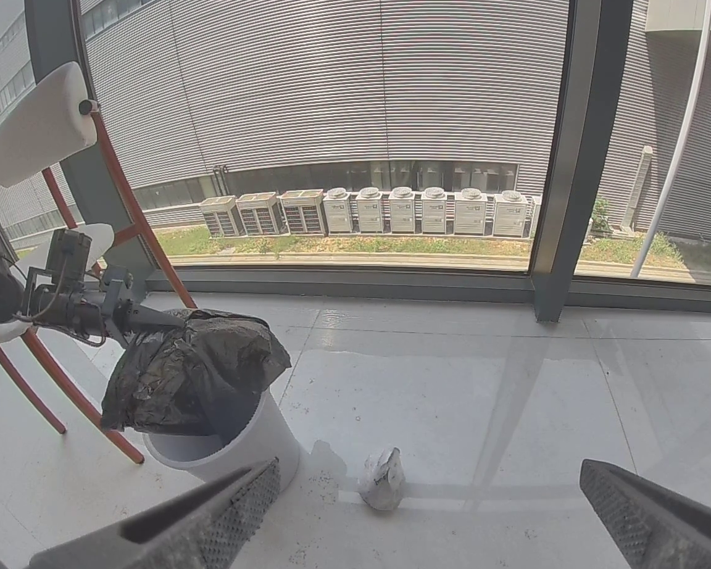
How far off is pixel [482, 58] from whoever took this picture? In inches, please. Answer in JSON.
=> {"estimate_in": 24.0}
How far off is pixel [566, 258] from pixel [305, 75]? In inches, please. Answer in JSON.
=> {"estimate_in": 30.8}
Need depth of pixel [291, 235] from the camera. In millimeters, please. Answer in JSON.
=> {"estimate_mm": 1026}
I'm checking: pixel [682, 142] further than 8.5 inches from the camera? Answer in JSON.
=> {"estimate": true}
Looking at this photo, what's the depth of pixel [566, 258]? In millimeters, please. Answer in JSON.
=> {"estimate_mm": 666}
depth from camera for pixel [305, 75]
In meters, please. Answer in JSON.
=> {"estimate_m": 0.734}
